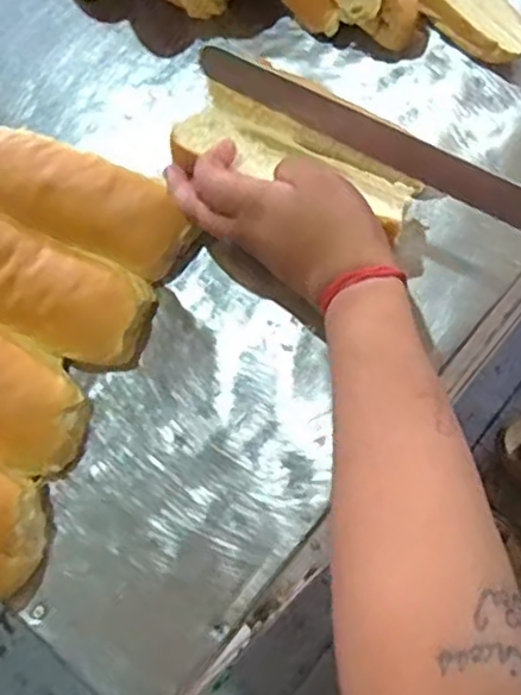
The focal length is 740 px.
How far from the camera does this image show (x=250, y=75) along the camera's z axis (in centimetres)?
37.8

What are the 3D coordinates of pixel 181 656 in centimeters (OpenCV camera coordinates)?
(-3.8, 16.4, 43.5)

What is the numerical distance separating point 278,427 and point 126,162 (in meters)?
0.202

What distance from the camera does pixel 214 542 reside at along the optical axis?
0.436m

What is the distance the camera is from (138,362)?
0.467 metres

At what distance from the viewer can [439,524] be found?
0.925 ft

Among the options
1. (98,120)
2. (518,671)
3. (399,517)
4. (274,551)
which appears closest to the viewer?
(518,671)

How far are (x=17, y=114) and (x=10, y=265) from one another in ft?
0.400

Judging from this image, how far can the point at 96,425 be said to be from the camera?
0.468 metres

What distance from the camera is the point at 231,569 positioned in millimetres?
432

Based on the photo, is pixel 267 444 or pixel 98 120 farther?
pixel 98 120

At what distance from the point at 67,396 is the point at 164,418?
0.183 ft

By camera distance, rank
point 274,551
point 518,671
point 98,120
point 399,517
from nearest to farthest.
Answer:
point 518,671 < point 399,517 < point 274,551 < point 98,120

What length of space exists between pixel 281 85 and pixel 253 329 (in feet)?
0.473

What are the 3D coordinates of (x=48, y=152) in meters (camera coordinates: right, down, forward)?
(-0.125, -0.119, 0.466)

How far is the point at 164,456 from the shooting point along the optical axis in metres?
0.450

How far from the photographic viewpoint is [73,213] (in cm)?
46.1

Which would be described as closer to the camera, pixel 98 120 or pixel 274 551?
pixel 274 551

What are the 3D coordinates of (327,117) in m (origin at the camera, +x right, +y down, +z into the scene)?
(0.035, -0.120, 0.372)

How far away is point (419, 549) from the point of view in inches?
10.86

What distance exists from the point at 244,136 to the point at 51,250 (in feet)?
0.434

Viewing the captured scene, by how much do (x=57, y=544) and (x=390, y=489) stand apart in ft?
0.779
